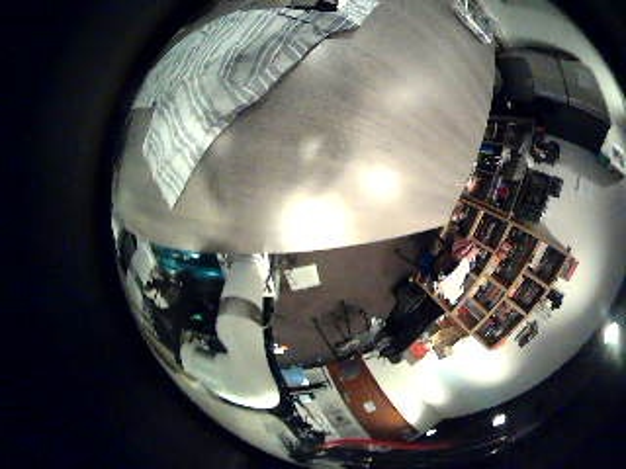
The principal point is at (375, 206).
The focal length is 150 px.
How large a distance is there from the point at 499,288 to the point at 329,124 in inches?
82.32

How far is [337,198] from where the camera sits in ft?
0.818

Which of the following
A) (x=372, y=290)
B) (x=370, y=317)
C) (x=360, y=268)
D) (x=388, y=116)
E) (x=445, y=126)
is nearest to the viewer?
(x=388, y=116)

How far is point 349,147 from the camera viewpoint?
22.5 cm

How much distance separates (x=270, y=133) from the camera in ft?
0.532

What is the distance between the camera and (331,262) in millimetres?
1264

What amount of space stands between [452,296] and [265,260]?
133.8cm

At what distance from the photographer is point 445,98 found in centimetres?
27.2

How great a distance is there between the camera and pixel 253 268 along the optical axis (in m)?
0.261

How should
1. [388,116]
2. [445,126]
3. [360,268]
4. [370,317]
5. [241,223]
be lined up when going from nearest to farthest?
1. [241,223]
2. [388,116]
3. [445,126]
4. [360,268]
5. [370,317]

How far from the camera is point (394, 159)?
27.3 centimetres

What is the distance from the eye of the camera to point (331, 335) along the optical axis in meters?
1.787

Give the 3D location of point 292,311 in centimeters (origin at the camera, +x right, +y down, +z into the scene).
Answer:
(-92.1, 116.7, 126.4)

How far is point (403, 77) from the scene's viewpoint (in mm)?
213

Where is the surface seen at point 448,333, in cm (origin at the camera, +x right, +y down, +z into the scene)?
(107.2, 185.1, 155.9)

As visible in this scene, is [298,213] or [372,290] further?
[372,290]

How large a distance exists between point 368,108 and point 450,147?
9.50 inches

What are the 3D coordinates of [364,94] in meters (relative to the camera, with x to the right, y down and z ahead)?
(-0.017, -0.180, 0.200)

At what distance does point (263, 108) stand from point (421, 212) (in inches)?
15.20

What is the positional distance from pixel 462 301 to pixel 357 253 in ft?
5.163

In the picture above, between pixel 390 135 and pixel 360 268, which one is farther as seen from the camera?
pixel 360 268

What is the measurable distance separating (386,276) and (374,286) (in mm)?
197

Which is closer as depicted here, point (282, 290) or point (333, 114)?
point (333, 114)
